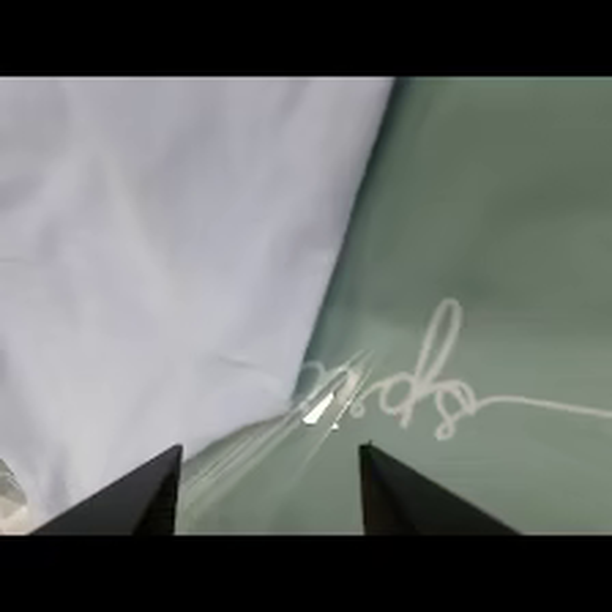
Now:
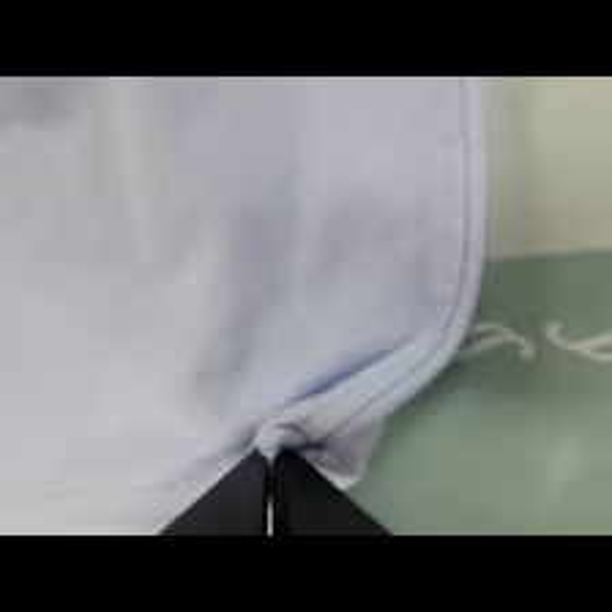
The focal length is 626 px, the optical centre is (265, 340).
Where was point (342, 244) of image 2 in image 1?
out of view
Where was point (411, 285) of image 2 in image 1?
out of view
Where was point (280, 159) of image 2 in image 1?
out of view
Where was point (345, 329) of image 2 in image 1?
out of view
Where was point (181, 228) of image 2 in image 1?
out of view
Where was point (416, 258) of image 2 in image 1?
out of view
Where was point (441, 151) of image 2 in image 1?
out of view
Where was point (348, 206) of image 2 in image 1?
out of view
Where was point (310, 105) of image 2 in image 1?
out of view
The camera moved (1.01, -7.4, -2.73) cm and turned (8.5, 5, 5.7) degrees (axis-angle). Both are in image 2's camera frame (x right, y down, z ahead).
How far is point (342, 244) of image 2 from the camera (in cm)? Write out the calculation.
In image 1: out of view, so can't triangulate
Depth ≈ 15.6 cm
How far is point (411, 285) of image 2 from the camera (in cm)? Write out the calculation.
In image 1: out of view, so can't triangulate
Depth ≈ 15.3 cm
